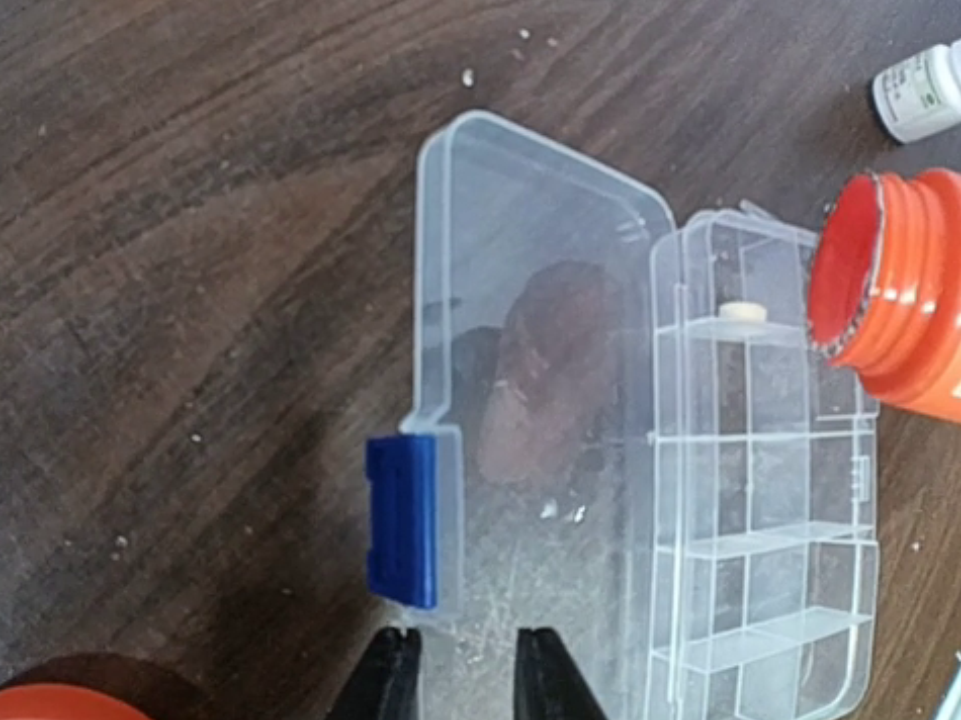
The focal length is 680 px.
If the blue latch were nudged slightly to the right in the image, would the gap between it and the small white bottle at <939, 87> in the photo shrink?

yes

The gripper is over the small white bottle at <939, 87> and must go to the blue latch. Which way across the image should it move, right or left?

left

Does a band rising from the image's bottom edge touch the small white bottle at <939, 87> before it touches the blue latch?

no

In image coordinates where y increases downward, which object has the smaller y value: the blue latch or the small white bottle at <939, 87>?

the small white bottle

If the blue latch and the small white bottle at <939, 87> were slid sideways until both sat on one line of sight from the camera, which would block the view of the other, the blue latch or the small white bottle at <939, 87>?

the blue latch

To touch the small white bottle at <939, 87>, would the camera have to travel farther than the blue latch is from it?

yes

